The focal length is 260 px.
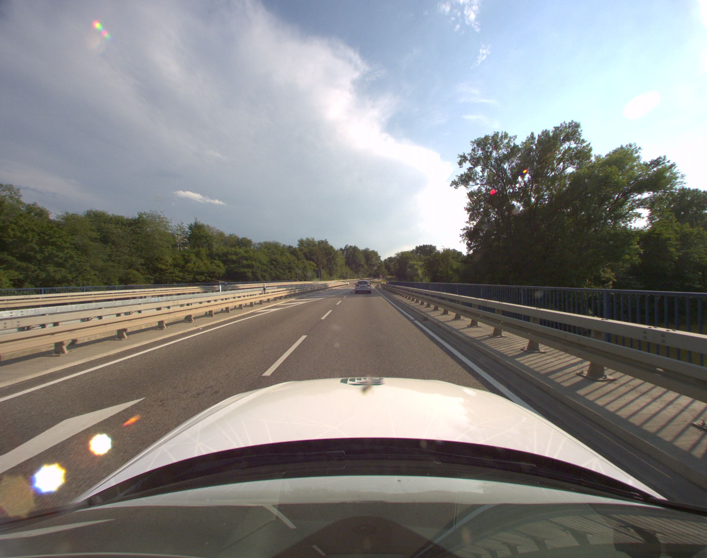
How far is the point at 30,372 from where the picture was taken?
13.9ft

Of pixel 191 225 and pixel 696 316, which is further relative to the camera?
pixel 191 225

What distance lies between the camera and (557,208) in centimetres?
4404

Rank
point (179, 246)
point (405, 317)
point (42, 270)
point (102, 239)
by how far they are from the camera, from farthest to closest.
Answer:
point (179, 246), point (102, 239), point (42, 270), point (405, 317)

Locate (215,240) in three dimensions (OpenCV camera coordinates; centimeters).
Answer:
(-4146, -1067, 7685)

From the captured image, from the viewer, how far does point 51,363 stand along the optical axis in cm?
473

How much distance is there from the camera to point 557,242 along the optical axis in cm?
4506

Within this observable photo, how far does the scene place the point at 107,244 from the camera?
177 ft

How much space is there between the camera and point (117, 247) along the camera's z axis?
187 feet

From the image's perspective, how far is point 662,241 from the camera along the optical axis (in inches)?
2244

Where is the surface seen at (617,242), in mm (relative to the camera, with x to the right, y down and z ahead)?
(43886, -5887, 44866)

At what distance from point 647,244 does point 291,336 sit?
8328 cm

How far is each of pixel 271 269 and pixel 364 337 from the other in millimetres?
77470

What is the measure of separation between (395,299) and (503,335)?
1326cm

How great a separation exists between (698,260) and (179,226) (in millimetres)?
131090

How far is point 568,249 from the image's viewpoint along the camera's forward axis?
44811 mm

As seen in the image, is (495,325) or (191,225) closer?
(495,325)

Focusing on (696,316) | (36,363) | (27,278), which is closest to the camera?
(696,316)

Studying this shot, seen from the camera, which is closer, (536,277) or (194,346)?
(194,346)

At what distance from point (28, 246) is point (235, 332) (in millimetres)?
54924

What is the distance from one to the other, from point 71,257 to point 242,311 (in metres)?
52.1

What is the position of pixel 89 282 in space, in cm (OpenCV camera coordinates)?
(-4641, 96, 4559)

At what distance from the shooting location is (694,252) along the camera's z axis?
56.2m
